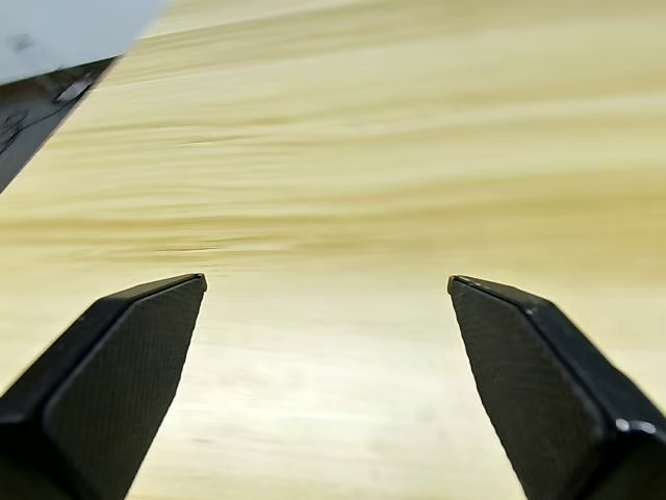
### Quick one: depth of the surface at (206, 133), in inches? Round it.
Close to 11 inches.

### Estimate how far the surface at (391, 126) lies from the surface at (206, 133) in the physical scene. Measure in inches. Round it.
6 inches or so.

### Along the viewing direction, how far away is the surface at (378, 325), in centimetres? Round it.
About 15 centimetres.

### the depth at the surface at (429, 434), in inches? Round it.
Roughly 5 inches.

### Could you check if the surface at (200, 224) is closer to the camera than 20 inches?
Yes

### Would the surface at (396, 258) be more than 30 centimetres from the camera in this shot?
No

